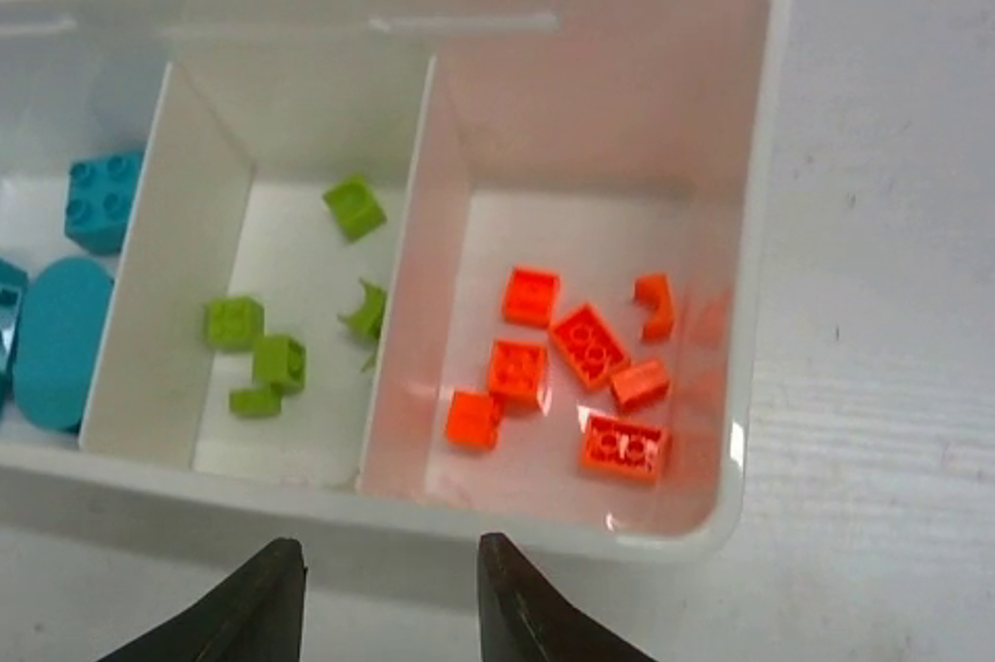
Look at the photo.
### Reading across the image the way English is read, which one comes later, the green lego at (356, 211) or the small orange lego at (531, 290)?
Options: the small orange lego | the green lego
the small orange lego

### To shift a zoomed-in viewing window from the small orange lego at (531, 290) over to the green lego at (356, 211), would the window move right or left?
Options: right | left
left

